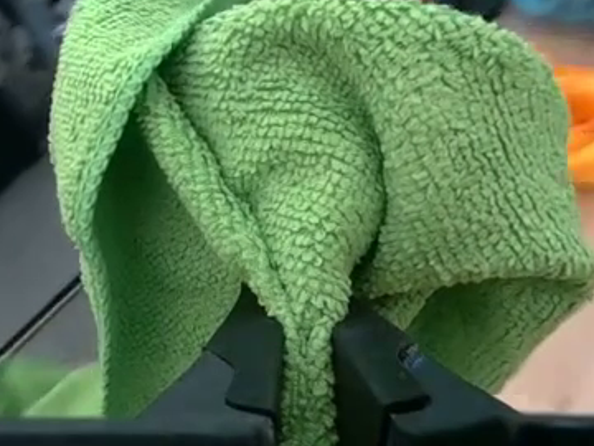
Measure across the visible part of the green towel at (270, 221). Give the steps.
Physical size ≈ 9.6 cm
Edge pixels: (79, 259), (567, 163)
Apparent size = √((567 - 79)² + (259 - 163)²) = 497 px
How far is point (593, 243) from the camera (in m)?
0.420
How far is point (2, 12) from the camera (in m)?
2.487
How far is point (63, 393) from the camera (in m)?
0.351
